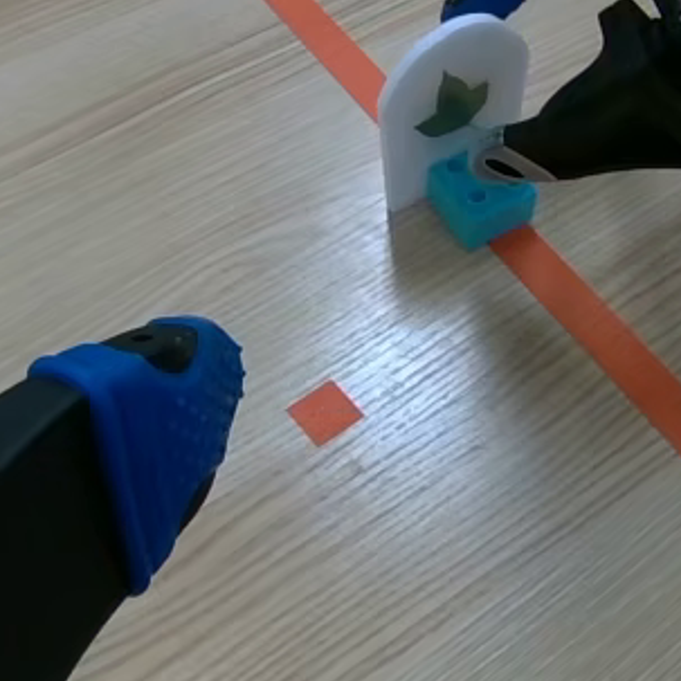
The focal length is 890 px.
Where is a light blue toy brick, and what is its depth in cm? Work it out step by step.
Position in the image: (477, 210)
Endpoints: (461, 153), (502, 233)
Size in pixels = √((502 − 461)² + (233 − 153)²) = 90 px
True size ≈ 3.6 cm
Distance = focal length × true size ÷ size in pixels = 890 × 3.6 ÷ 90 = 35.6 cm
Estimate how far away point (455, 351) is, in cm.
33.1
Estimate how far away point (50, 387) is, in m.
0.091
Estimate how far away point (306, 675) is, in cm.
27.0
